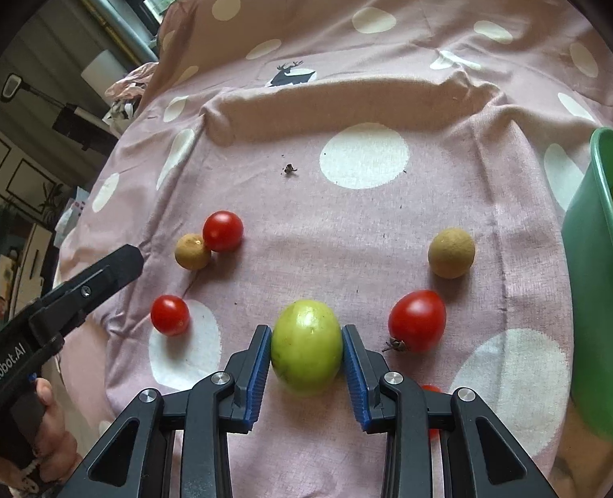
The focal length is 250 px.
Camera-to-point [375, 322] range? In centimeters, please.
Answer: 12.5 centimeters.
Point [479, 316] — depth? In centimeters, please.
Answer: 10.2 centimeters.
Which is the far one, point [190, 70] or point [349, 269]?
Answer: Point [190, 70].
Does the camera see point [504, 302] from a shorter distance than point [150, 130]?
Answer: Yes.
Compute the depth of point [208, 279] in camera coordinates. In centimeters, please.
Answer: 16.9 centimeters.
